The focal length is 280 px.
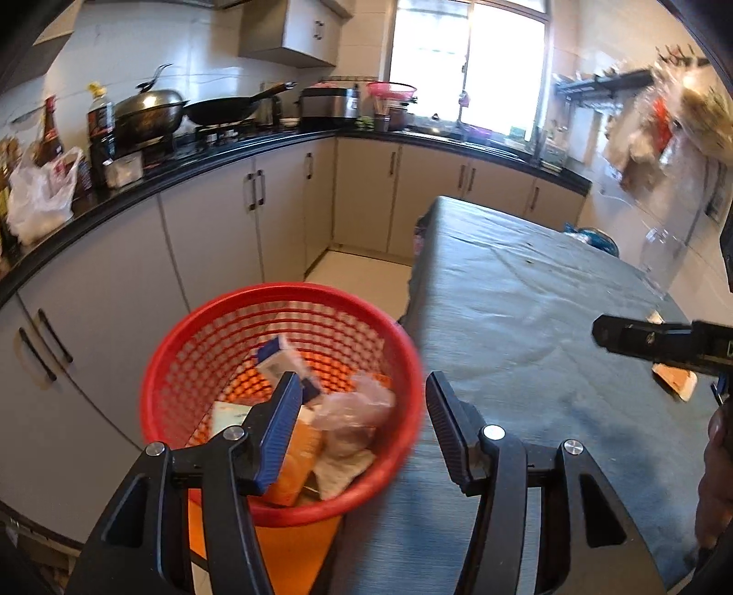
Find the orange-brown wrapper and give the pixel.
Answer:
(676, 382)

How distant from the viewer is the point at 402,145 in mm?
1306

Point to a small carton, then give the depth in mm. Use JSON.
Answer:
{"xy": [280, 362], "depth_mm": 255}

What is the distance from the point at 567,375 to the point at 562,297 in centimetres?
15.2

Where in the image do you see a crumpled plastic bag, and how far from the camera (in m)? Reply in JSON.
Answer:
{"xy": [358, 405], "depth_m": 0.206}

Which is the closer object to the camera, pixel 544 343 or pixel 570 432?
pixel 570 432

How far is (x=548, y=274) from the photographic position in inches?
14.05

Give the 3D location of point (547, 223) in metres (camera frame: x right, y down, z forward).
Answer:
(1.022, -0.459, 1.286)

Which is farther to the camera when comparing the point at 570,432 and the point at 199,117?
the point at 199,117

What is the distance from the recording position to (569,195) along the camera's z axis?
1.162 m

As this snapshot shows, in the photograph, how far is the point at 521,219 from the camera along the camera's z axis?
54.2cm

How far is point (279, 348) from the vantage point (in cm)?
25.6

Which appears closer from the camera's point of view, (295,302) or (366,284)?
(295,302)

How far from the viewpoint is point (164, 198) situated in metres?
0.495

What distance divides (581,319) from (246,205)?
0.928 metres

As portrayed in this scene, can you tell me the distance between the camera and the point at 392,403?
20.0 cm

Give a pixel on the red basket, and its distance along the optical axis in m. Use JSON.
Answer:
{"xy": [183, 348], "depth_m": 0.205}

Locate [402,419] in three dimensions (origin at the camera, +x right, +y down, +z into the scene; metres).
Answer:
(0.024, 0.073, 0.167)

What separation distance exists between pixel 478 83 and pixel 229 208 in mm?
1849

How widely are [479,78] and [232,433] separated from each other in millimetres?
2237

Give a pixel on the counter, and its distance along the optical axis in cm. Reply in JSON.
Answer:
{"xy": [504, 298], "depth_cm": 29.0}

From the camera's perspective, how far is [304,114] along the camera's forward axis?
1298mm
